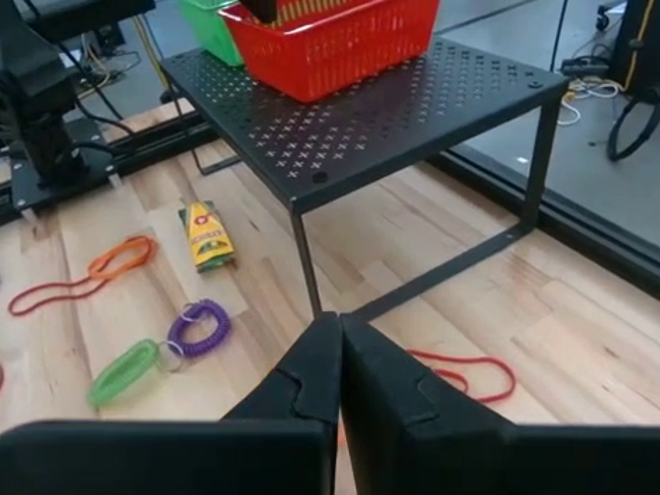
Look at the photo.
Q1. The spot at pixel (537,101) or the spot at pixel (181,143): which one is nearer the camera?
a: the spot at pixel (537,101) b: the spot at pixel (181,143)
A1. a

Q2. The spot at pixel (280,226) or the spot at pixel (555,334): which one is nearer the camera?
a: the spot at pixel (280,226) b: the spot at pixel (555,334)
A2. b

Q3. The spot at pixel (69,101) or the spot at pixel (436,421): which one is nearer the camera?
a: the spot at pixel (69,101) b: the spot at pixel (436,421)
A3. b

Q4. Tell me how far into the scene the spot at pixel (136,82) sits, measured from the camera.
a: 180.9 inches b: 125.4 inches
A4. b

Q5. How far apart, point to point, are the spot at pixel (136,82) and the spot at pixel (436,421)?
a: 40.4 inches b: 76.0 inches c: 21.5 inches d: 143.1 inches
A5. d

Q6. how far is the spot at pixel (69,101) from the spot at pixel (280,226) in real life
a: 3.1 inches b: 4.8 inches c: 7.3 inches d: 11.3 inches
A6. d

Q7. Give me the direct distance from the spot at pixel (555,334) to the spot at pixel (181,143).
a: 12.6 inches b: 19.2 inches
A7. b

